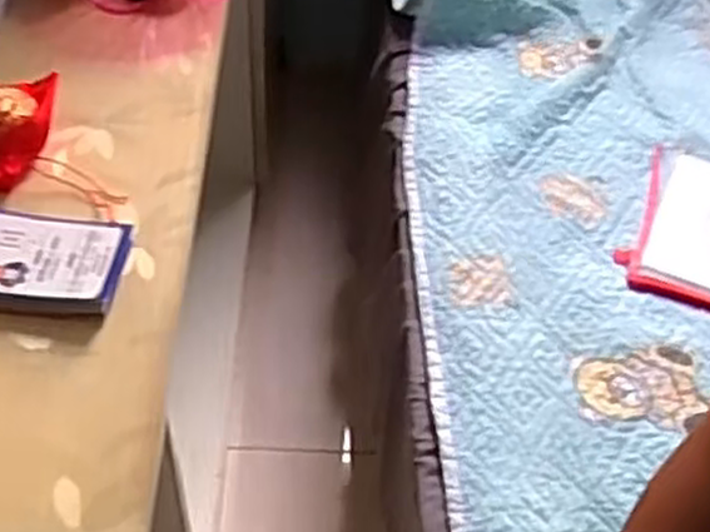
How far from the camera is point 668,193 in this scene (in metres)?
1.216

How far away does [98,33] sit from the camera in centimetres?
104.2

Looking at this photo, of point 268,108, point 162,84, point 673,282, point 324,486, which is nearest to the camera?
point 162,84

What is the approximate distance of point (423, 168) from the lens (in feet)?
4.041

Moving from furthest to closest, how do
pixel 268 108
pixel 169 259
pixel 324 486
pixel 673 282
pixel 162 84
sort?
pixel 268 108
pixel 324 486
pixel 673 282
pixel 162 84
pixel 169 259

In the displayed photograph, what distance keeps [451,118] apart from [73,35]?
0.484m

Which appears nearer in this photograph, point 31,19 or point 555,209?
point 31,19

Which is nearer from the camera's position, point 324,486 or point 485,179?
point 485,179

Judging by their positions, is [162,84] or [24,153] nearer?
[24,153]

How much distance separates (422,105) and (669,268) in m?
0.375

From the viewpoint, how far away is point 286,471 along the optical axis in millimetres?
1525

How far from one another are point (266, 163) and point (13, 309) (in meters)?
0.993

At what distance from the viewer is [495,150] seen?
1235 millimetres

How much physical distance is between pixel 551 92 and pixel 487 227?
0.839 feet

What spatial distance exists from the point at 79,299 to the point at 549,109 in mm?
719

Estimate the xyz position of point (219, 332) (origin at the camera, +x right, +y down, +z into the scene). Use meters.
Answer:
(-0.216, 0.106, 1.586)

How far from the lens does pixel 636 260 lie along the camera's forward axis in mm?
1141

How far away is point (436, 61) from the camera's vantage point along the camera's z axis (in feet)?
4.395

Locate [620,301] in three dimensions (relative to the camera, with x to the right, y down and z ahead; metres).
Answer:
(0.294, 0.039, 1.108)

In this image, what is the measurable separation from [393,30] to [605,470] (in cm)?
70.4

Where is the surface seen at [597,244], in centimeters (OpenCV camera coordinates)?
(28.2, -2.5, 115.8)

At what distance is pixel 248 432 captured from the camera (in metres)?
1.520

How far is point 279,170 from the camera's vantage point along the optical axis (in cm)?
179.6
